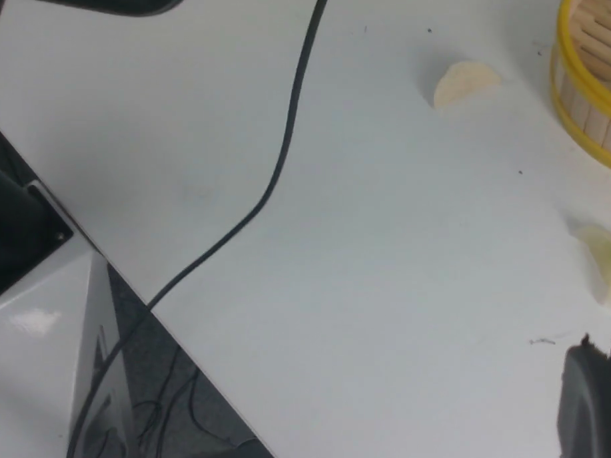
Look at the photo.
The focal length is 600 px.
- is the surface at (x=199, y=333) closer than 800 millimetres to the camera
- yes
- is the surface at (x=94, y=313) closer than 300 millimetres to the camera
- no
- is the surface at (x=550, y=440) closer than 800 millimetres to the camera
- yes
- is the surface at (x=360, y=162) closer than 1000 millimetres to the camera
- yes
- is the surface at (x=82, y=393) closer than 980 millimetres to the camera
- yes
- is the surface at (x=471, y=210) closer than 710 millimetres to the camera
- yes
